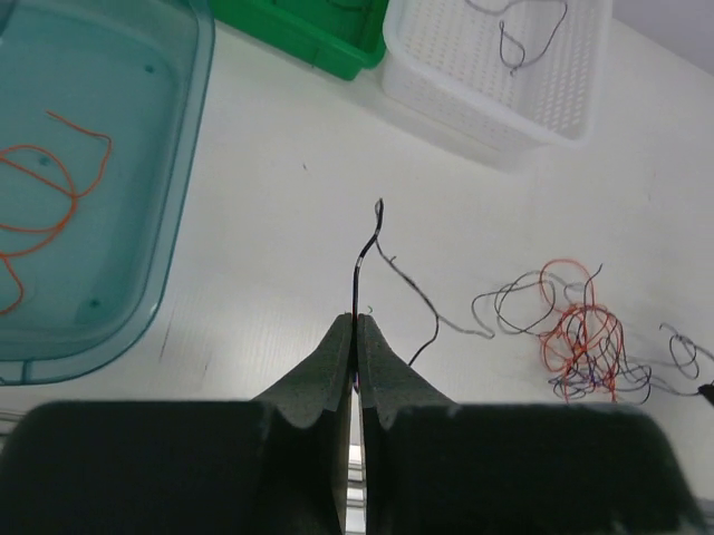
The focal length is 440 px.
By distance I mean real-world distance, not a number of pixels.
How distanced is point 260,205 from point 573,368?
42.9 centimetres

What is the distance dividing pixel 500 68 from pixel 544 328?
0.351 meters

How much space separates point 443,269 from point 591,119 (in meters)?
0.237

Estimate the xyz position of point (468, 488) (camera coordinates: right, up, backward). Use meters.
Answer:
(0.008, -0.014, -0.030)

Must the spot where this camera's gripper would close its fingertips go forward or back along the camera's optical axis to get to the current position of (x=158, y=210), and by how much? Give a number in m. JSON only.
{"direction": "forward", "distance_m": 0.199}

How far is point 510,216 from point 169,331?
1.386ft

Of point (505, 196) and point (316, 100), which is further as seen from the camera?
point (505, 196)

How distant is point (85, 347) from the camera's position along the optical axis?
0.323 m

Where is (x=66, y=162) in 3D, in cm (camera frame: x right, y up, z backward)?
(-25.5, 10.9, -40.3)

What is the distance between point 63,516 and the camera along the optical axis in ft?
0.098

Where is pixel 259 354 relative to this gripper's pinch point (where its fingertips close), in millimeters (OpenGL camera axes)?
(-83, -57, -285)

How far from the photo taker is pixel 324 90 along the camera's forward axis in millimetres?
498

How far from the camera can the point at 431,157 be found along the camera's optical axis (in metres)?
0.529

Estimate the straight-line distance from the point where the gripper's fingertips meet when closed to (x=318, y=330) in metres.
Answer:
0.308

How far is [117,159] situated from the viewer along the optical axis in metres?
0.417

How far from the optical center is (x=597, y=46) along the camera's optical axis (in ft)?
1.663

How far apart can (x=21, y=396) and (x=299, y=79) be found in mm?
411

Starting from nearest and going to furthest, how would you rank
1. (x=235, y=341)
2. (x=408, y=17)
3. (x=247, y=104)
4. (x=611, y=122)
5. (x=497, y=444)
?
(x=497, y=444) < (x=235, y=341) < (x=247, y=104) < (x=408, y=17) < (x=611, y=122)

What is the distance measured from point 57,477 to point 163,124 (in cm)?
46.6

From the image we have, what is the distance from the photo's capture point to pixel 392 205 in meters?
0.502

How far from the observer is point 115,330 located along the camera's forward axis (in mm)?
331

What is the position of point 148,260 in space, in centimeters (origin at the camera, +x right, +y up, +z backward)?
(-15.4, 1.6, -34.6)

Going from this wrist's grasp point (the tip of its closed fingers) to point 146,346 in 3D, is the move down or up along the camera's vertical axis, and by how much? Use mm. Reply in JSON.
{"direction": "down", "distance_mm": 44}

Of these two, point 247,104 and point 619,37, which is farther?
point 619,37

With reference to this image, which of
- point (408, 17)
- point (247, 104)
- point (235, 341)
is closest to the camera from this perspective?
point (235, 341)

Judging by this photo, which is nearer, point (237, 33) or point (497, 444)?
point (497, 444)

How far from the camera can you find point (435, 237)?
51.3 cm
